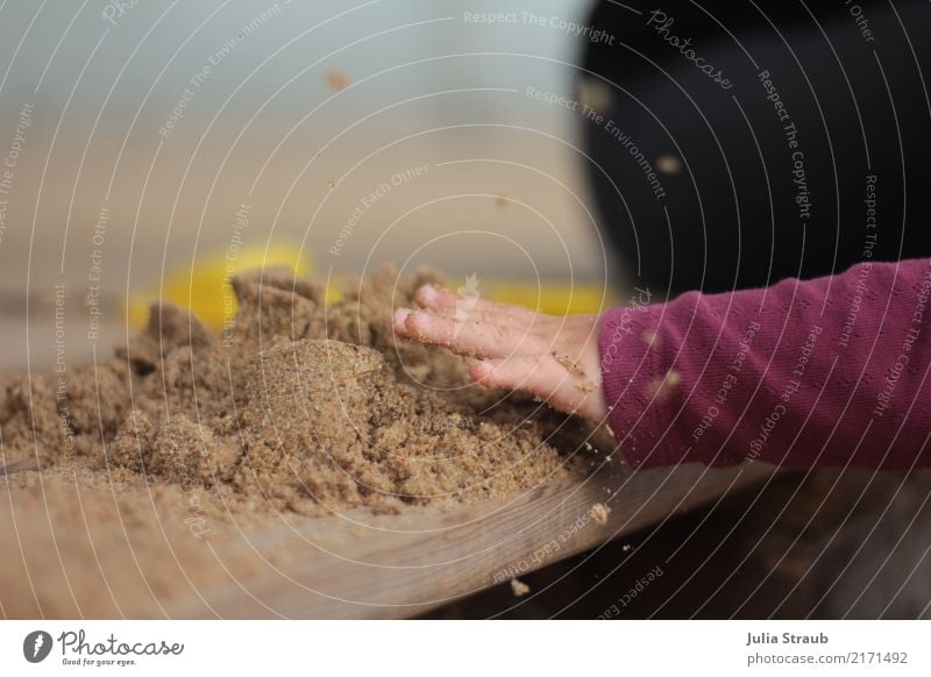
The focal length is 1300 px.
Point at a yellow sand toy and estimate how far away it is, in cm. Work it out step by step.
Pixel: (220, 293)
Edge pixels: (133, 297), (611, 297)
Size in pixels = 611 - 133 = 478 px
Real size ≈ 26.0 cm
Distance from the camera = focal length * real size / size in pixels = 1300 * 26.0 / 478 = 70.7 cm
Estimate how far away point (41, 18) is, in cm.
67.8
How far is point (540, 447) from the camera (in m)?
0.67
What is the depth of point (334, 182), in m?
0.72
